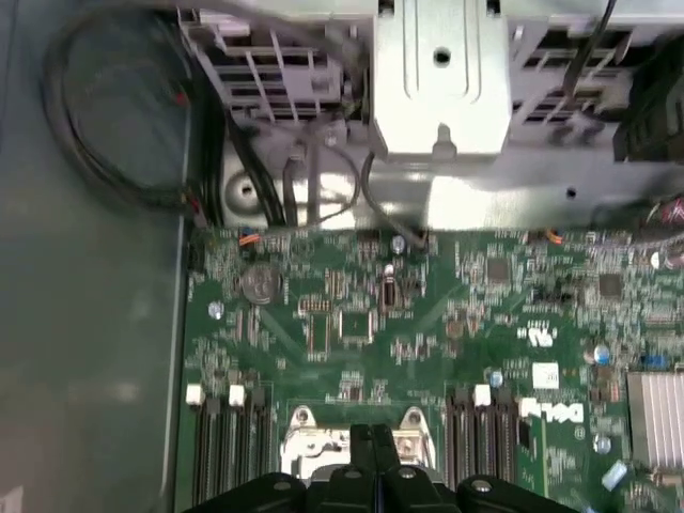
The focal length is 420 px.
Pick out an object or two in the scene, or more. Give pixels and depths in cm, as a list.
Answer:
- round coin battery [259, 282]: 21.5 cm

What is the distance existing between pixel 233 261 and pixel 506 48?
0.157 metres

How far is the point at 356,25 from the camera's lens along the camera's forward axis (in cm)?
15.8

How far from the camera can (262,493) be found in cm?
9.4

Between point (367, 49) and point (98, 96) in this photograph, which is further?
point (367, 49)

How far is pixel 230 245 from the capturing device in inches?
8.82

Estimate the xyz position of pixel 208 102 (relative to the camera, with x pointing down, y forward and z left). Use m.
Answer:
(-0.092, 0.242, 0.077)

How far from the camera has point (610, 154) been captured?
0.240 meters

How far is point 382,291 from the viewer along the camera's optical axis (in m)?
0.215

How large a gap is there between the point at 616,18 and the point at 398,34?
0.080 metres

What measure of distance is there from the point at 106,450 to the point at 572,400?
0.688ft

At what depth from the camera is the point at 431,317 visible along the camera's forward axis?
21.7cm

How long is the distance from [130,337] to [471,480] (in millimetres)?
139

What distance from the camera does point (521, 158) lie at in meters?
0.241

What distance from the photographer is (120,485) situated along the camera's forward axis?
16.5cm

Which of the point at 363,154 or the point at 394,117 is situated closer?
the point at 394,117

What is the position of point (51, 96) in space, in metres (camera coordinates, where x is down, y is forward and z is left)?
(-0.047, 0.119, 0.083)
